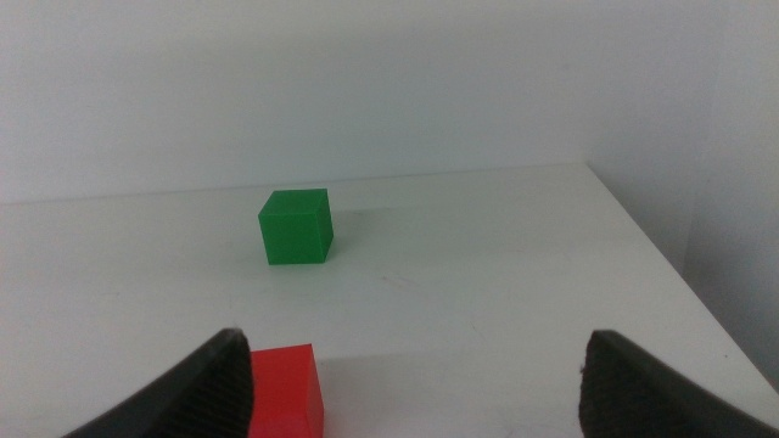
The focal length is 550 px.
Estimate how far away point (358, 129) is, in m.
0.626
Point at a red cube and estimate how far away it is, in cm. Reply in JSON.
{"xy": [284, 389], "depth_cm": 27.0}
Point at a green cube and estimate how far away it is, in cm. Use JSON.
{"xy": [296, 228], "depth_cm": 46.9}
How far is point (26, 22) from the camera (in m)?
0.575
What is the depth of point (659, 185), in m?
0.655
